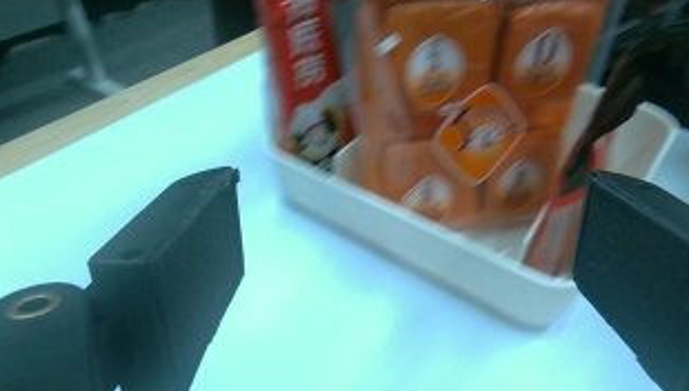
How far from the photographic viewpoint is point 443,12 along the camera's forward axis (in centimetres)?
24.6

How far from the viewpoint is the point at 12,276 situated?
0.307 m

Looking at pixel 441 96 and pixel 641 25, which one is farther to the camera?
pixel 641 25

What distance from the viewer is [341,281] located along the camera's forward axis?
0.304 m

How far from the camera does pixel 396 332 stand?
0.274m

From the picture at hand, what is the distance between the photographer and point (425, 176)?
11.44 inches

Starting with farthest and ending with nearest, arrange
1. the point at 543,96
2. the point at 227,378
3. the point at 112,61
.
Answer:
the point at 112,61, the point at 543,96, the point at 227,378

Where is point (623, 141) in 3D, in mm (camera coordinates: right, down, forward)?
(185, -36, 308)

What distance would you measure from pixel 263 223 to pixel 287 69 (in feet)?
0.361

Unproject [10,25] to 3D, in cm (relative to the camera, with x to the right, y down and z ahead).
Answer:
(-101.4, -51.5, 156.3)

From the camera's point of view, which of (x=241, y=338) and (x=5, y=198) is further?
(x=5, y=198)

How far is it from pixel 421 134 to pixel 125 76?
1.862 meters

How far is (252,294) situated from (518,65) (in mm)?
206

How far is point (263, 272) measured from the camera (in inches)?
12.17

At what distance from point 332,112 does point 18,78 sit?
6.586 feet

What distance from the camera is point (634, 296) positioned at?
85 millimetres

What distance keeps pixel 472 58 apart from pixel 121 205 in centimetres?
26.2

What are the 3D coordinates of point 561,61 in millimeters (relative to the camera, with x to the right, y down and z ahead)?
(124, -77, 272)

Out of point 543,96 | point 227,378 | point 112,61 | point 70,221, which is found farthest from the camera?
point 112,61

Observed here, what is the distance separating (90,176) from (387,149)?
0.242 m

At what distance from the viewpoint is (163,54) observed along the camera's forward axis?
2.038 m

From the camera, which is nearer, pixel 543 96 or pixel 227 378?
pixel 227 378

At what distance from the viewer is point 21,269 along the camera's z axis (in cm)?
31.1
